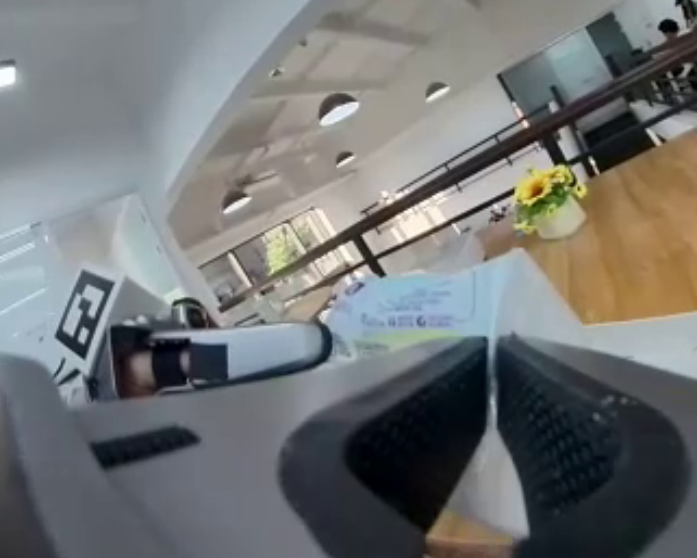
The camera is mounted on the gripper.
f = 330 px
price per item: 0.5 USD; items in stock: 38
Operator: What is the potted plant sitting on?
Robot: The potted plant is on a wooden table.
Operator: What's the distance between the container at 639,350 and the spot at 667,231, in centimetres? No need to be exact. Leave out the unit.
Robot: 29
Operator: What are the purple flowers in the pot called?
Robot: The flowers are yellow, not purple.
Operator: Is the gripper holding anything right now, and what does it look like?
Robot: Yes, it's pinching the edge of a pale plastic-looking packet with printing on it.
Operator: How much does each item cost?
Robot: 0.5 USD
